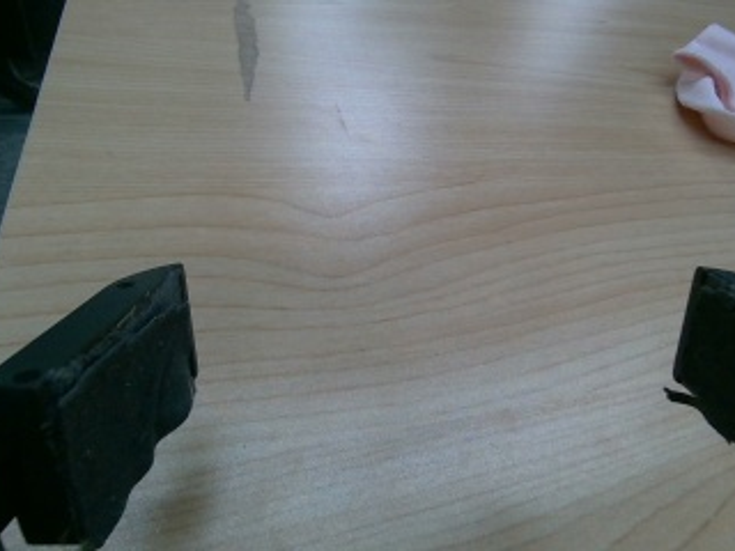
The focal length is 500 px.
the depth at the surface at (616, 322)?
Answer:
roughly 152 mm
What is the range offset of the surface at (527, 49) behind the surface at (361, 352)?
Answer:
roughly 136 mm
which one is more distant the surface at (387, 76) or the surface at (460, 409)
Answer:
the surface at (387, 76)
